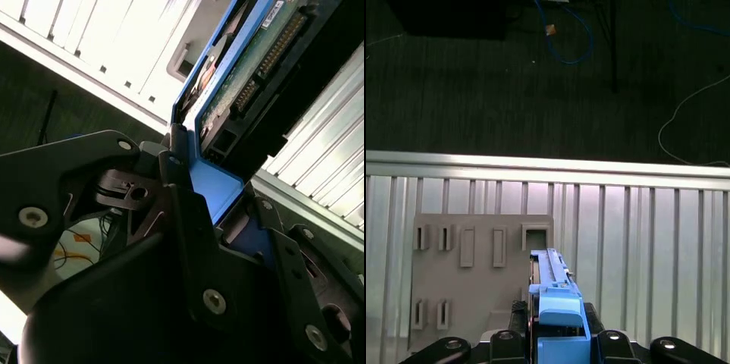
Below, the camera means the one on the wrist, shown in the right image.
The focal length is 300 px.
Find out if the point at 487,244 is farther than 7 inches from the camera Yes
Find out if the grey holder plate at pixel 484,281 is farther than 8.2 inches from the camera Yes
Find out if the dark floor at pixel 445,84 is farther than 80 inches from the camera No
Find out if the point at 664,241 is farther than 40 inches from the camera No
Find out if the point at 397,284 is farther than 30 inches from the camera No
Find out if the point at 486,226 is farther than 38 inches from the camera No
